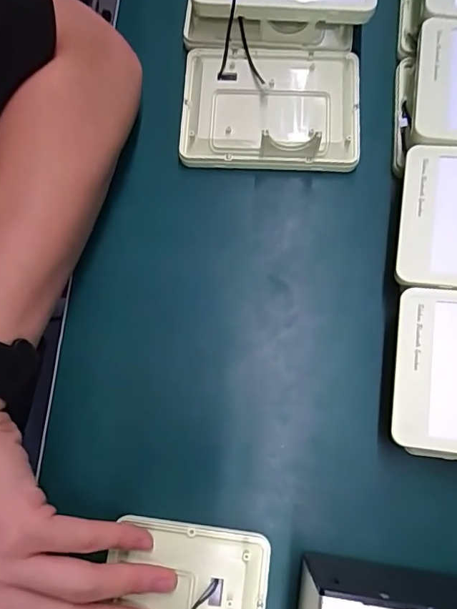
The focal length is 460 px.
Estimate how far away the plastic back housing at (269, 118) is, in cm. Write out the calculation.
Edge pixels: (182, 107), (359, 113)
True span: about 13.4 cm
Span in the image = sqrt((359 - 182)^2 + (113 - 107)^2) = 177 px
Distance = focal length * true span / span in the image = 460 * 13.4 / 177 = 34.8 cm
